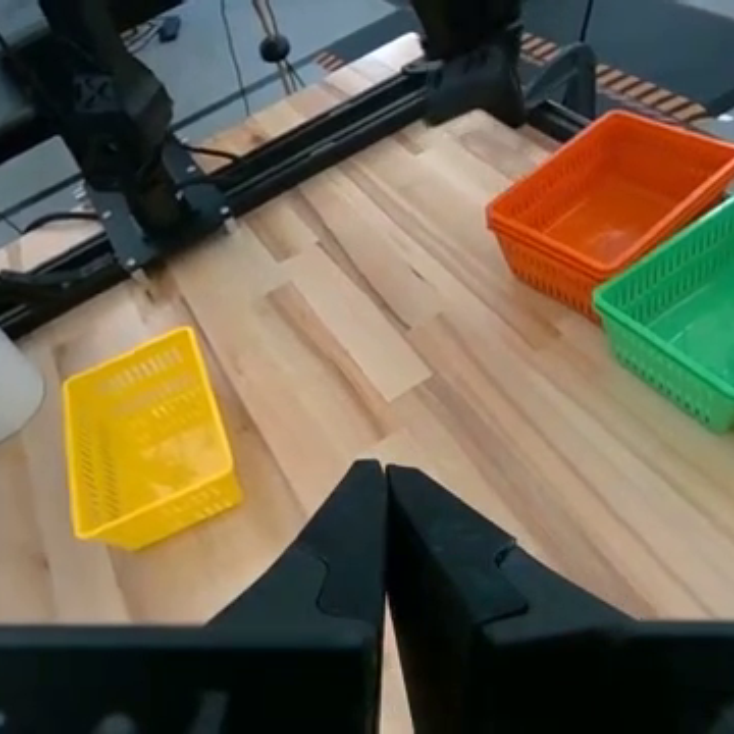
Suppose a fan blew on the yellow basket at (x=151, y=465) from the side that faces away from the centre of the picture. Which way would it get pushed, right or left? right
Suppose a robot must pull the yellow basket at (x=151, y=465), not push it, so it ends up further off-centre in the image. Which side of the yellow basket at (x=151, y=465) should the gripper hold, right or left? left
